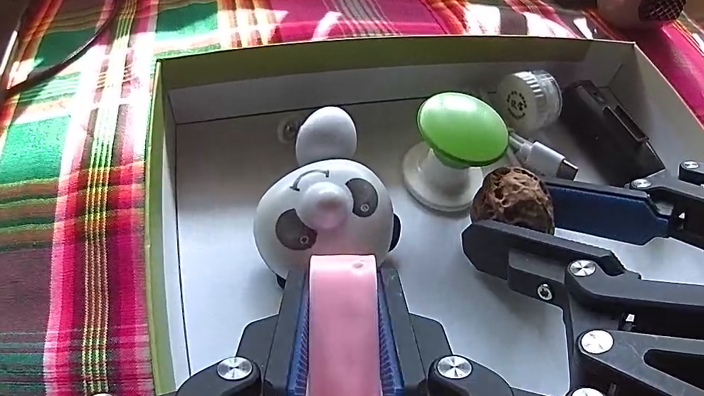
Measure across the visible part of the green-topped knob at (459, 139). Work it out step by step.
Physical size: about 4.4 cm
Edges: (438, 210), (473, 96)
Apparent size = sqrt((473 - 438)^2 + (210 - 96)^2) = 119 px
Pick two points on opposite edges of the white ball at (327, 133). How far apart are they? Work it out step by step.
Physical size: about 2.1 cm
Edges: (297, 138), (356, 130)
Apparent size = sqrt((356 - 297)^2 + (138 - 130)^2) = 60 px
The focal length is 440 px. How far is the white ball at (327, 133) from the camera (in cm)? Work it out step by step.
Distance from the camera = focal length * physical size / apparent size = 440 * 2.1 / 60 = 15.4 cm
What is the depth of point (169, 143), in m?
0.151
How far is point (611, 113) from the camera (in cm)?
17.3
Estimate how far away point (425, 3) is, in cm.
26.0
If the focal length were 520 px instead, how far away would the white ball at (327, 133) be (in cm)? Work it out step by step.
Distance from the camera = focal length * physical size / apparent size = 520 * 2.1 / 60 = 18.2 cm
